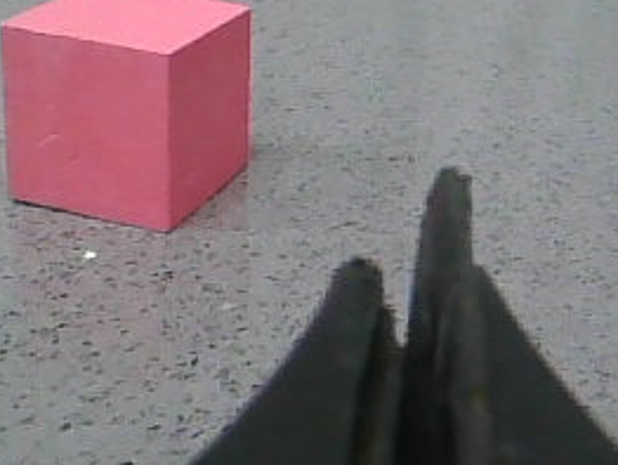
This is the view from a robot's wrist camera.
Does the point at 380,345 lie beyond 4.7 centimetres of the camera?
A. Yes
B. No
A. Yes
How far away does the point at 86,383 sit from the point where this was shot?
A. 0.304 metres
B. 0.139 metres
A. 0.304 metres
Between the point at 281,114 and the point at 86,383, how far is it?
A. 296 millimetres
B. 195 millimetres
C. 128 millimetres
B. 195 millimetres
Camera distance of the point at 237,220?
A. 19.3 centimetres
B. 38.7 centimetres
B. 38.7 centimetres
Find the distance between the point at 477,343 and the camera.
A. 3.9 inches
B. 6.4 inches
A. 3.9 inches
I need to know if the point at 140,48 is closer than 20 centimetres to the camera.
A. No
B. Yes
A. No
